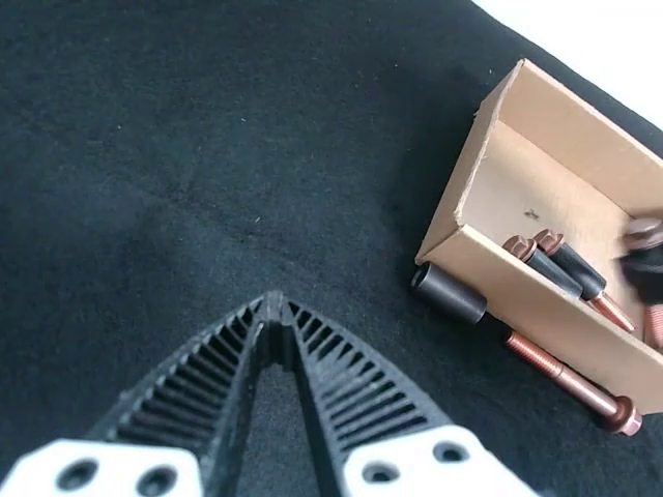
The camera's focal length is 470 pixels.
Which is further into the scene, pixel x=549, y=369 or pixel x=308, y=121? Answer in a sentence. That's pixel x=308, y=121.
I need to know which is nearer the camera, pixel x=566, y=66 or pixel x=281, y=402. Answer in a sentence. It's pixel x=281, y=402.
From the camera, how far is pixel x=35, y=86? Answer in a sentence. It's about 0.243 meters away.
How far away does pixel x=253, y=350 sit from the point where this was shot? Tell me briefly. Somewhere near 0.109 meters.
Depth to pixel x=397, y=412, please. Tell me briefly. 0.088 meters or so.
